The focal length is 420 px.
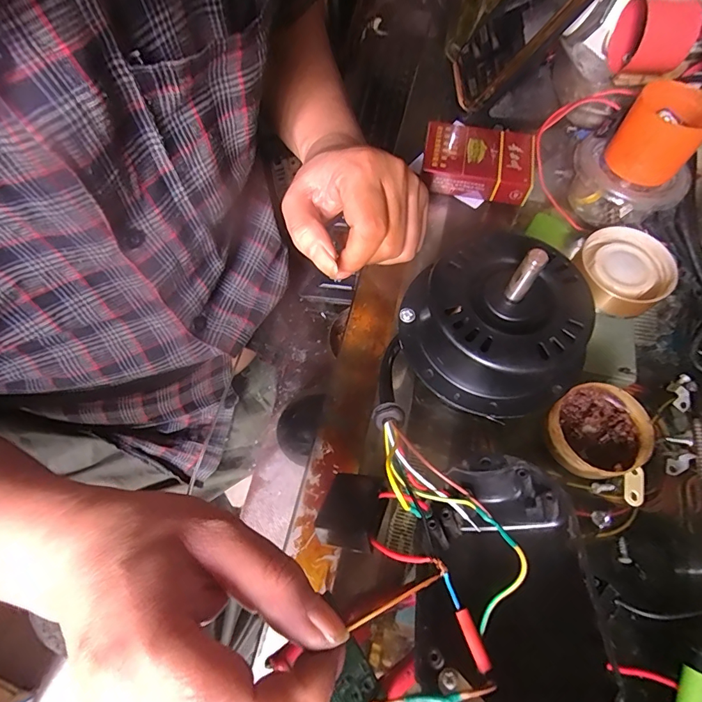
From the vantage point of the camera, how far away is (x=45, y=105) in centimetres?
18.9

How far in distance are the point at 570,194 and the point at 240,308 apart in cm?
29.8

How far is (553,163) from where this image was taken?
1.234 ft

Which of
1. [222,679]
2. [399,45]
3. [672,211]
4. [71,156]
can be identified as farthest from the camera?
[399,45]

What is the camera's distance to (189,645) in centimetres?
13.9

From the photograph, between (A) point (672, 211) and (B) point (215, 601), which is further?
(A) point (672, 211)

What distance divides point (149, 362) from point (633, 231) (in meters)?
0.383

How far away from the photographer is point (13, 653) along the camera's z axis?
3.064 ft

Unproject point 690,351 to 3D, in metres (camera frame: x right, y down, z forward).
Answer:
(0.234, 0.000, 0.292)

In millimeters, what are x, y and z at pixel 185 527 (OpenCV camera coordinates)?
(-69, 73, 176)

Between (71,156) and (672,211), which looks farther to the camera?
(672,211)

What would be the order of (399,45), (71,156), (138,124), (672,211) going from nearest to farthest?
1. (71,156)
2. (138,124)
3. (672,211)
4. (399,45)

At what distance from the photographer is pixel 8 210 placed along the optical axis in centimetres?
23.0

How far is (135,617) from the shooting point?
143 mm

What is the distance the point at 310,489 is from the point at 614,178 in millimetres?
310

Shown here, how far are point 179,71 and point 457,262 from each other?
0.177 m

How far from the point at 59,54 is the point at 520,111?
0.353 meters

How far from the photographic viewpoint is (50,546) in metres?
0.192

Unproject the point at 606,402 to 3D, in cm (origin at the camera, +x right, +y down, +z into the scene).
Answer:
(16.1, 3.3, 26.8)

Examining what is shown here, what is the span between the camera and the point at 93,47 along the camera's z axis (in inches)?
7.41

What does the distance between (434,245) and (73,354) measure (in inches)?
11.36

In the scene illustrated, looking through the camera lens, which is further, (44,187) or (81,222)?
(81,222)

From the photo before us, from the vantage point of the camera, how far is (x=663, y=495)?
31.3cm
